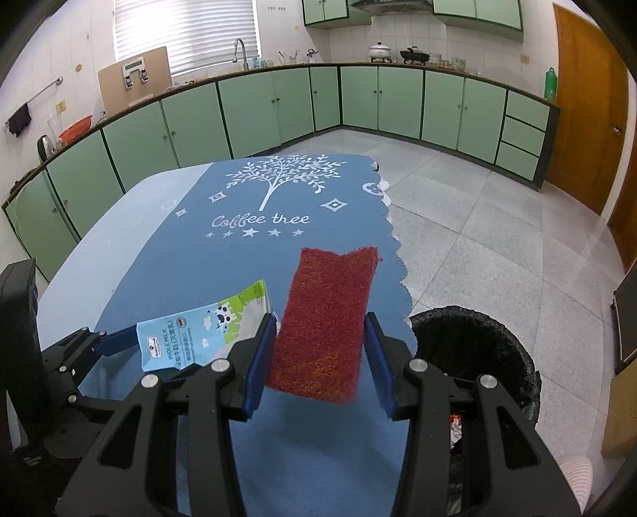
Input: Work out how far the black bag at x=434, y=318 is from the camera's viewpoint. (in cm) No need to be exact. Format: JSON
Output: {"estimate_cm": 40}
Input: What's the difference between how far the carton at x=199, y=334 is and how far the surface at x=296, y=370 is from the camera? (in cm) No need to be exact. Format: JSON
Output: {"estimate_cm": 6}
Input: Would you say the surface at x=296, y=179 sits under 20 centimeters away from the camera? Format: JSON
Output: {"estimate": false}
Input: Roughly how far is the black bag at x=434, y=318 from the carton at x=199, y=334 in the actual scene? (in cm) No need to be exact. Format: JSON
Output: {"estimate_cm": 39}
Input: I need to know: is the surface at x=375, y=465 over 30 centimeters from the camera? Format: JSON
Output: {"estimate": false}
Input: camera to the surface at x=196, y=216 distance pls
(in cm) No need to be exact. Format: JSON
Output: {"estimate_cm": 32}
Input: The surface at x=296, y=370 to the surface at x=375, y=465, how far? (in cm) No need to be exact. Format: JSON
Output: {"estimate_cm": 9}
